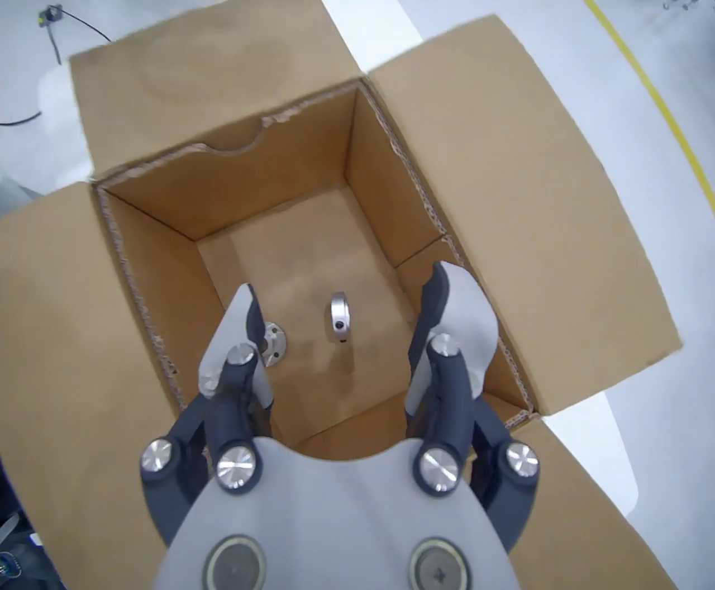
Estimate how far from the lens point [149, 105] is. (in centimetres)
19.9 centimetres
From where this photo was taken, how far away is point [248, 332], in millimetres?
99 millimetres
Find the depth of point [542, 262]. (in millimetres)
187 millimetres
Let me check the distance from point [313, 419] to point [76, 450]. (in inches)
8.8 inches
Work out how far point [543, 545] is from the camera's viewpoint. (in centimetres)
14.4 centimetres
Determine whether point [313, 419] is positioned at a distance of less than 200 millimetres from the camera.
no
